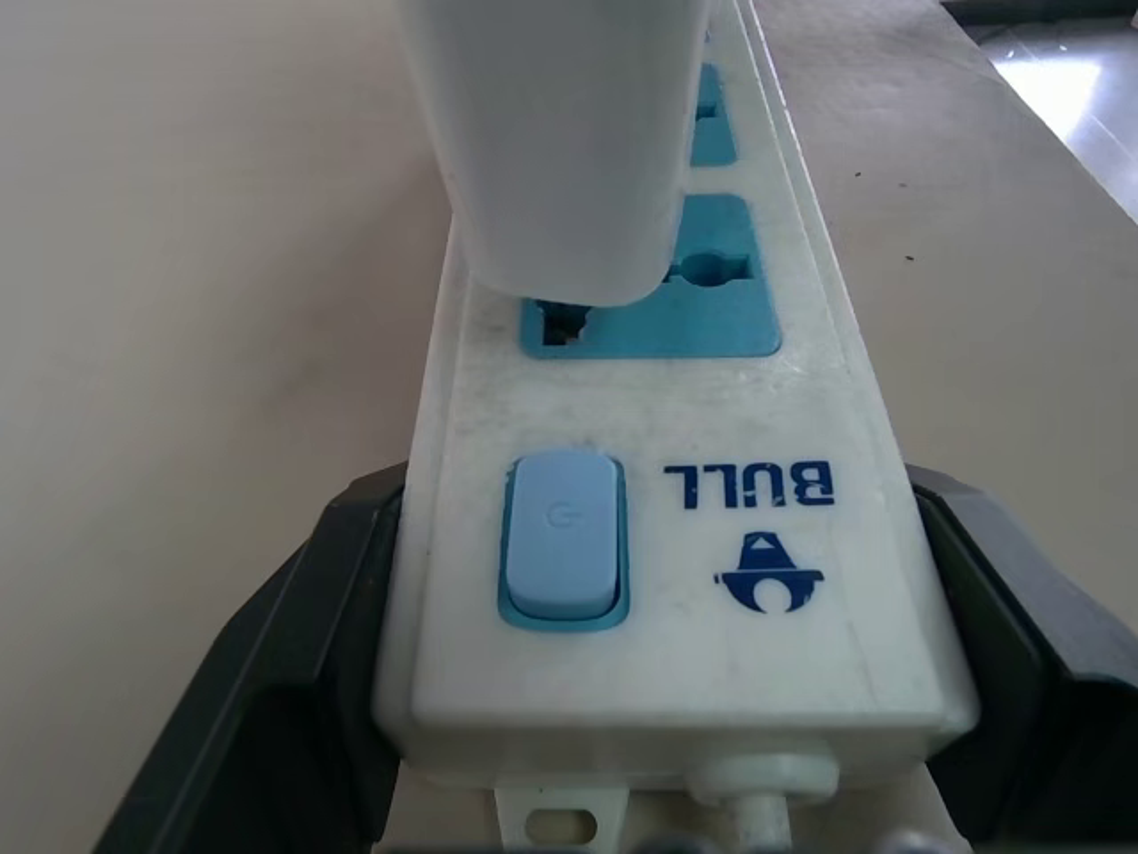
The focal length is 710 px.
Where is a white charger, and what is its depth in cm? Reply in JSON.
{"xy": [553, 145], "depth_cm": 6.3}
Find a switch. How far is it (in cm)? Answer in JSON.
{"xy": [564, 539], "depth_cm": 7.1}
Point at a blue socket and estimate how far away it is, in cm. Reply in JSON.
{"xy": [712, 294], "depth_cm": 9.4}
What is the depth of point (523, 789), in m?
0.082
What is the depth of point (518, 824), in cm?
8.3
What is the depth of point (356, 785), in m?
0.065
